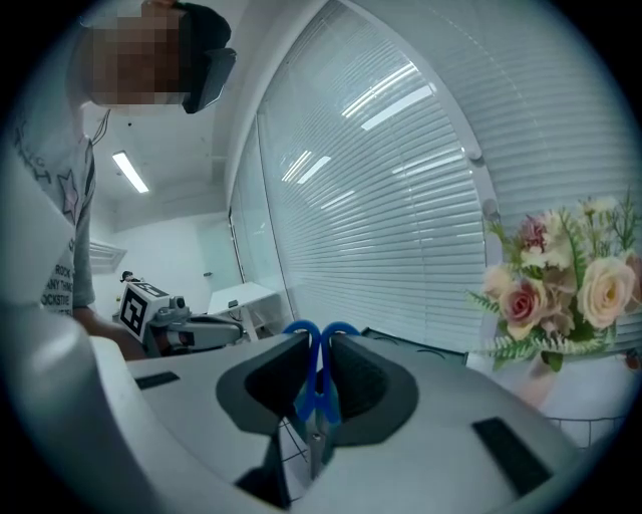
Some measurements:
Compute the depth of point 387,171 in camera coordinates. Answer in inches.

14.8 inches

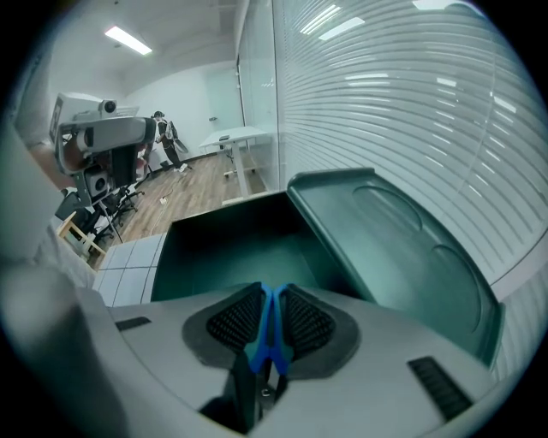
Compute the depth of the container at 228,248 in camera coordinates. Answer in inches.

6.1 inches

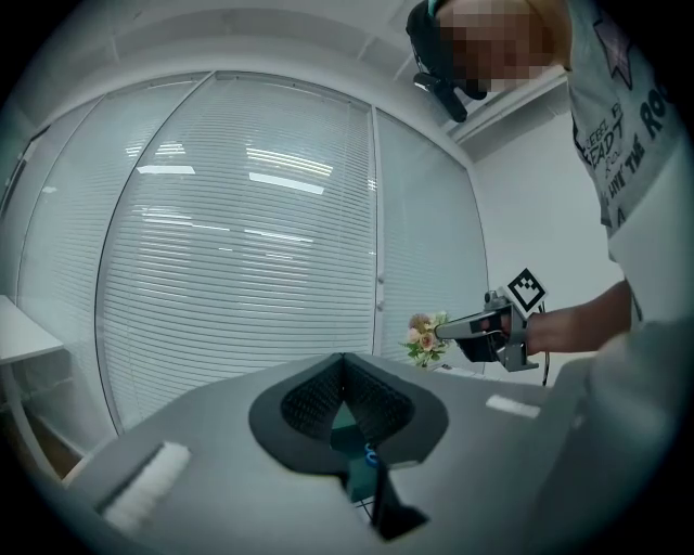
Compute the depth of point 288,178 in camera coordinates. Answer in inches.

22.4 inches

